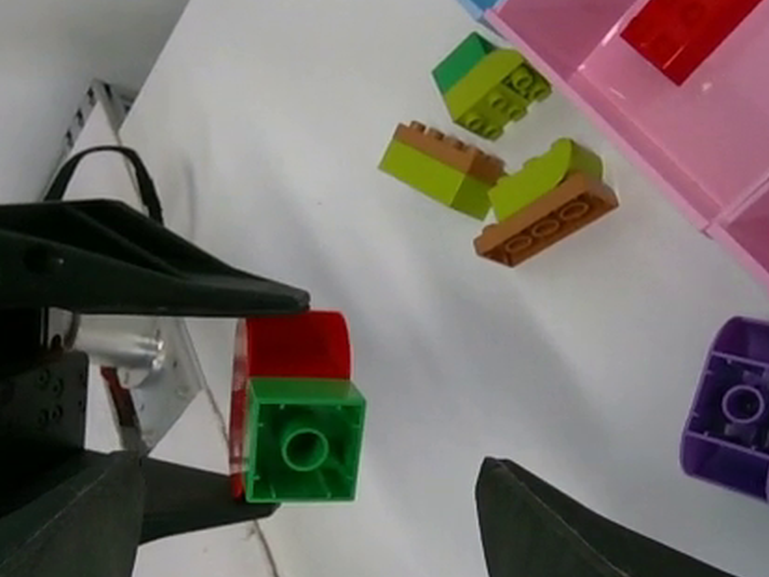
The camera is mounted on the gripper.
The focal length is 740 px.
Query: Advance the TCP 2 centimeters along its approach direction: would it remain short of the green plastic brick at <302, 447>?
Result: yes
